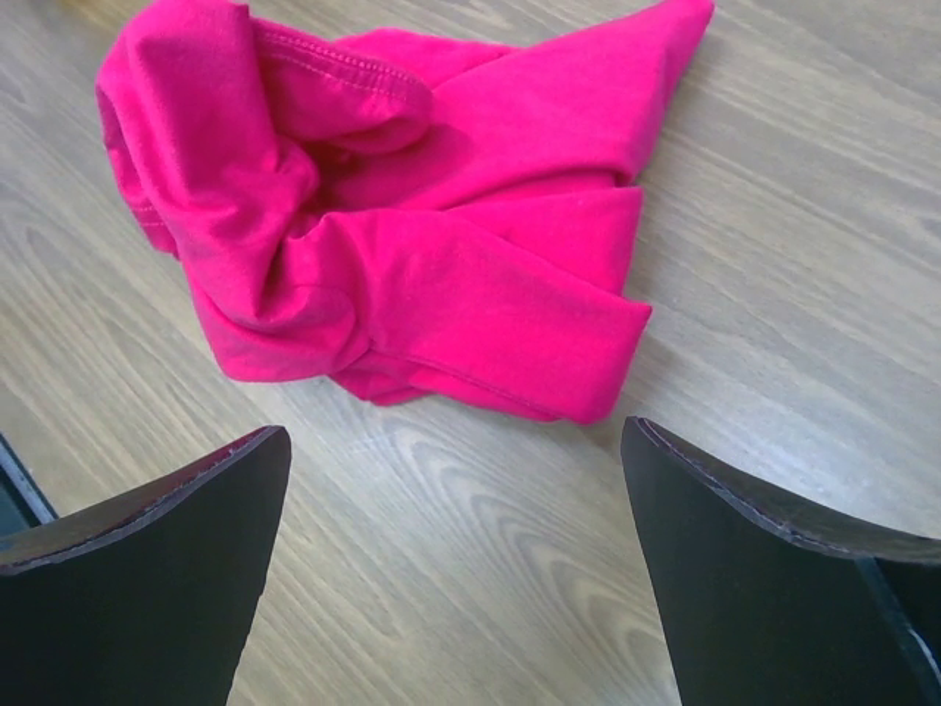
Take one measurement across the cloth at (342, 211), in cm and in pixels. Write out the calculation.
True size ≈ 21.1 cm
Endpoints: (133, 211), (638, 211)
Apparent size = 638 − 133 = 505 px
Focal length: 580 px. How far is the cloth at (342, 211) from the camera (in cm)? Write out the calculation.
Distance = focal length × true size / apparent size = 580 × 21.1 / 505 = 24.2 cm
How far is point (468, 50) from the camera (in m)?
0.29
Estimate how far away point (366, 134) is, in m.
0.24
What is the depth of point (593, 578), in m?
0.25
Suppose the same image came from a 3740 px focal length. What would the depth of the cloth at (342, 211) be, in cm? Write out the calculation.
Distance = focal length × true size / apparent size = 3740 × 21.1 / 505 = 156.3 cm
